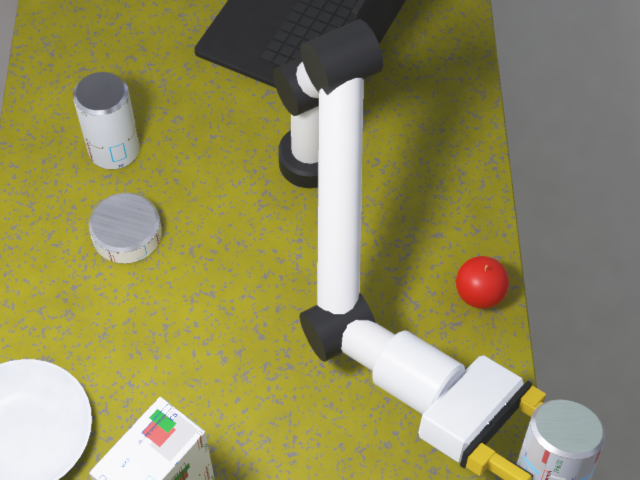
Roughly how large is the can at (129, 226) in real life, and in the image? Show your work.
Real size ≈ 8.4 cm
Edges: (91, 236), (159, 219)
Apparent size = √((159 - 91)² + (236 - 219)²) = 70 px
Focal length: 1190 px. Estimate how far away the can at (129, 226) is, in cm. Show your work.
Distance from the camera = focal length × real size / apparent size = 1190 × 8.4 / 70 = 142.8 cm
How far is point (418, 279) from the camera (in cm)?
143.0
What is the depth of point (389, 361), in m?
1.25
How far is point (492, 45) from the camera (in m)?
1.62
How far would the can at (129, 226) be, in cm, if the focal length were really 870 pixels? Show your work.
Distance from the camera = focal length × real size / apparent size = 870 × 8.4 / 70 = 104.4 cm
